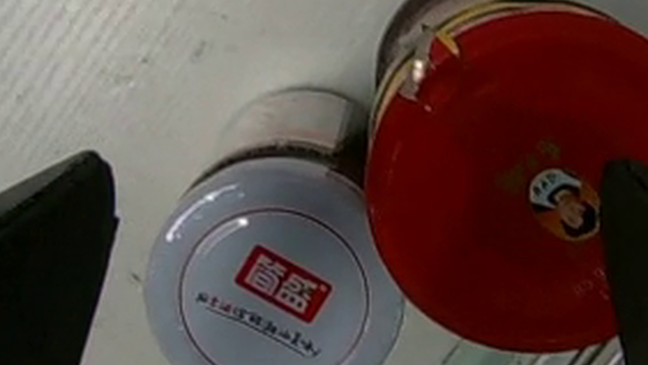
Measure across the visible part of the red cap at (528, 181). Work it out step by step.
Physical size ≈ 6.2 cm
Edge pixels: (427, 312), (639, 38)
Apparent size = √((639 - 427)² + (312 - 38)²) = 346 px
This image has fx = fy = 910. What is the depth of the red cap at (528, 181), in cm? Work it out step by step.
Depth = focal length × physical size / apparent size = 910 × 6.2 / 346 = 16.3 cm
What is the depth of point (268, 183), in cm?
20.6
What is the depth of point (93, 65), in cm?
29.6
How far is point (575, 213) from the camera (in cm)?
16.2
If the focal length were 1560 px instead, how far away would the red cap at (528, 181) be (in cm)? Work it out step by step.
Depth = focal length × physical size / apparent size = 1560 × 6.2 / 346 = 28.0 cm
